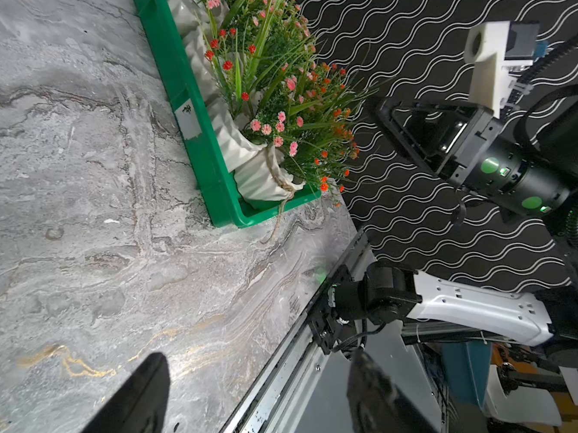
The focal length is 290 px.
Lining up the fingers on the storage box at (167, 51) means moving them 125 millimeters to the left and 86 millimeters up.
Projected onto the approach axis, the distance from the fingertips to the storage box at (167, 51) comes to 371 millimeters.
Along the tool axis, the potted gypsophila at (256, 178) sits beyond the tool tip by 306 millimeters.
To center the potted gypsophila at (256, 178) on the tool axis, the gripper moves 6 millimeters to the left and 59 millimeters down.
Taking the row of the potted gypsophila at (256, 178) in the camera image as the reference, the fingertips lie below it.
